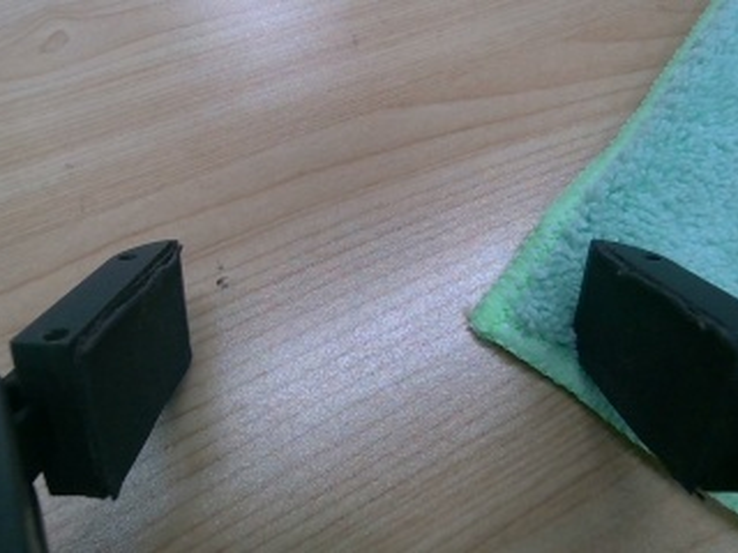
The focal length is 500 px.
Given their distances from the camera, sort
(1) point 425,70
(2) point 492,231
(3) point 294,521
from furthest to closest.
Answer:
(1) point 425,70, (2) point 492,231, (3) point 294,521

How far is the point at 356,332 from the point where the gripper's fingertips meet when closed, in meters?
0.01

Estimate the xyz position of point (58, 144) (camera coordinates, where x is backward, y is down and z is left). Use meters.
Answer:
(-0.119, -0.033, 0.077)

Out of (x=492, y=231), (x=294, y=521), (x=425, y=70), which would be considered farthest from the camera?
(x=425, y=70)

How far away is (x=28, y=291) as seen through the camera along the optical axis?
10.3cm

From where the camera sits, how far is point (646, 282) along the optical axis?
0.244 feet

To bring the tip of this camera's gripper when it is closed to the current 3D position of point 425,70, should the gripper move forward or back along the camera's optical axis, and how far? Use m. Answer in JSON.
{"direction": "forward", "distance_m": 0.022}

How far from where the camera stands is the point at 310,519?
8.8cm

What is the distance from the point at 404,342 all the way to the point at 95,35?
0.12 meters

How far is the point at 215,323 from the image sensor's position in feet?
0.33

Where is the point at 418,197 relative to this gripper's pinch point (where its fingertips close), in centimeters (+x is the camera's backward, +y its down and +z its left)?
(-0.5, -2.5, -0.6)

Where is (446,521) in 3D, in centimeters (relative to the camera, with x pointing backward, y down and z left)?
(-8.9, 4.4, -1.4)

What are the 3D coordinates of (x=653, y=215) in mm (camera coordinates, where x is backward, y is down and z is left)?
(-100, -12, -56)

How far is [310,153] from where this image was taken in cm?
12.2

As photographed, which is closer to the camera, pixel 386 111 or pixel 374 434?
pixel 374 434

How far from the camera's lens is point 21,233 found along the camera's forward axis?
0.355 feet

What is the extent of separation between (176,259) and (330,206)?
4.4 cm

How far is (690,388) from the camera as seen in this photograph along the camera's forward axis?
6.8cm

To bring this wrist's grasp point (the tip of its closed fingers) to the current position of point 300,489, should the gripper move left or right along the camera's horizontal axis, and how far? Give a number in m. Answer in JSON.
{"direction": "left", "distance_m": 0.018}

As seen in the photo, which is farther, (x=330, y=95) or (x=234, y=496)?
(x=330, y=95)

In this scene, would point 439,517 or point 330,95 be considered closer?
point 439,517

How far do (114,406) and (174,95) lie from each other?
92 mm

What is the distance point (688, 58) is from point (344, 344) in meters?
0.11

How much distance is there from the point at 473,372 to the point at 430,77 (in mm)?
80

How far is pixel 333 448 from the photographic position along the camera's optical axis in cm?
9.3

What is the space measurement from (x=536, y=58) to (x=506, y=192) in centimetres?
4.7

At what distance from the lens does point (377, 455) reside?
93 mm
